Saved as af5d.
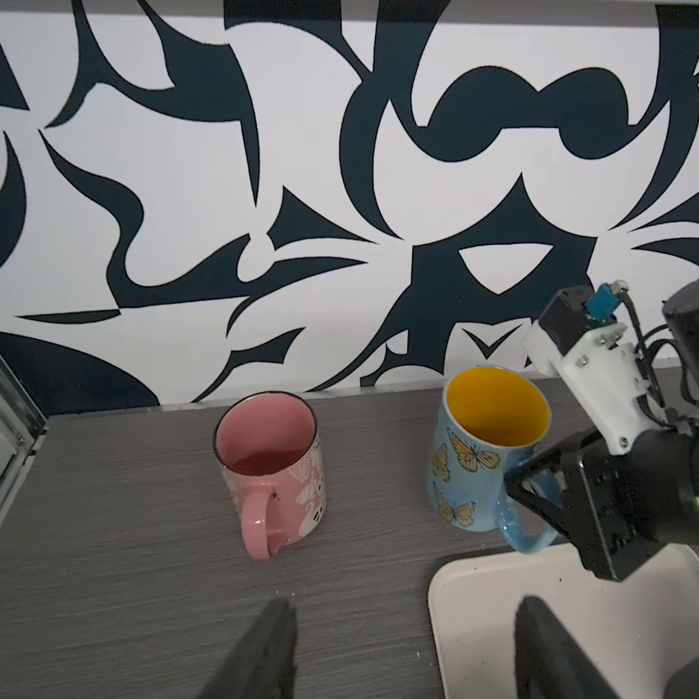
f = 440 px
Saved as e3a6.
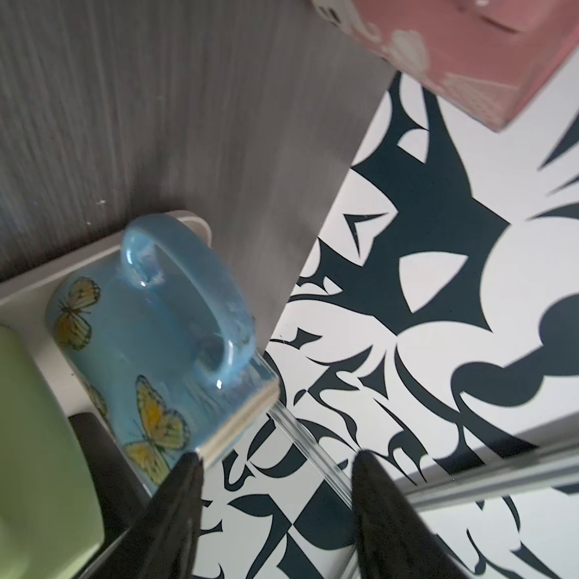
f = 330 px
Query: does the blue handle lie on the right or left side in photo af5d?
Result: right
